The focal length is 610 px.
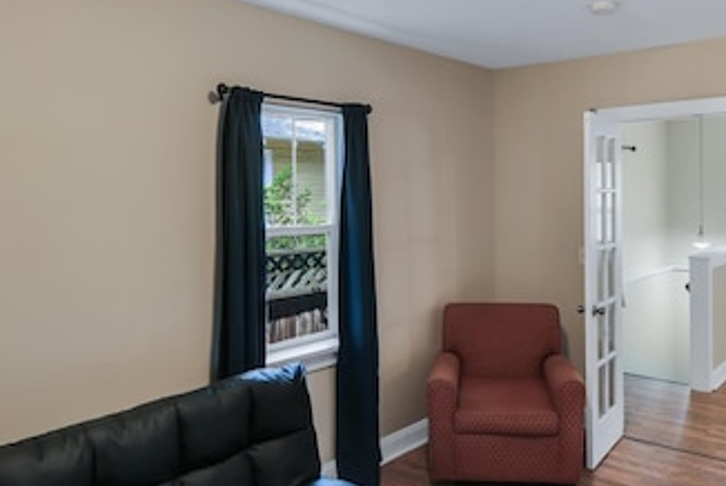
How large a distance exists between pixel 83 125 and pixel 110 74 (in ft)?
0.78

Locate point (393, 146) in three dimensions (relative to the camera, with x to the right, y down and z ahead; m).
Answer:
(0.20, -0.60, 3.67)

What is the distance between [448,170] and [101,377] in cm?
239

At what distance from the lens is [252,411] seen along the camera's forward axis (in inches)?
98.2

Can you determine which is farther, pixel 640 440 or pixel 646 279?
pixel 646 279

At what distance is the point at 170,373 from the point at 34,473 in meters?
0.83

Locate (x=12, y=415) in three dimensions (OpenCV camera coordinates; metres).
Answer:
(-1.21, 0.60, 2.37)

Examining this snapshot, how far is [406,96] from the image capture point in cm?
373

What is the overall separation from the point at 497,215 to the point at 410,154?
40.0 inches

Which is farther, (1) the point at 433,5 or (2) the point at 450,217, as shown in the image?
(2) the point at 450,217

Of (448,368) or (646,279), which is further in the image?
(646,279)

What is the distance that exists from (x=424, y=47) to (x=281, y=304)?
1.78 m

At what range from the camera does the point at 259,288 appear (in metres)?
2.94

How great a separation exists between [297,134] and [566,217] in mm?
1929

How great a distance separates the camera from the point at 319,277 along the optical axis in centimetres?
352

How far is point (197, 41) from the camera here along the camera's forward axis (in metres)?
2.80

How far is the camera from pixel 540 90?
411 cm

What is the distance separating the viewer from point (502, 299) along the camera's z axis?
4434mm

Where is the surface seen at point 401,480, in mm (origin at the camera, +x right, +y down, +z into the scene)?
(249, 1341, 3541)

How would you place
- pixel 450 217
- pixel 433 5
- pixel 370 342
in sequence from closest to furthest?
pixel 433 5 → pixel 370 342 → pixel 450 217

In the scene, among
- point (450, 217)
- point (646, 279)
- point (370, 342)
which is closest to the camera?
point (370, 342)

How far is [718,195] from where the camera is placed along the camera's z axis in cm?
560

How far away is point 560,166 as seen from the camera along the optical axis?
4058mm
